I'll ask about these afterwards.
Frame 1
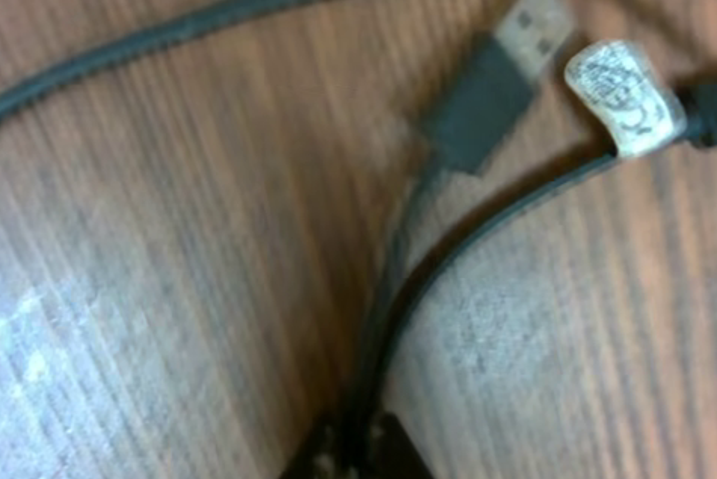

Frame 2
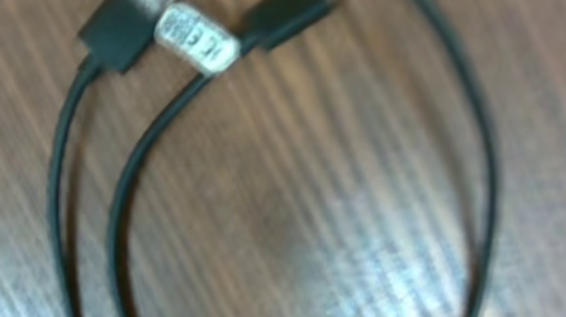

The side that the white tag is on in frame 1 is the right.
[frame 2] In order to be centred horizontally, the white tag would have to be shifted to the right.
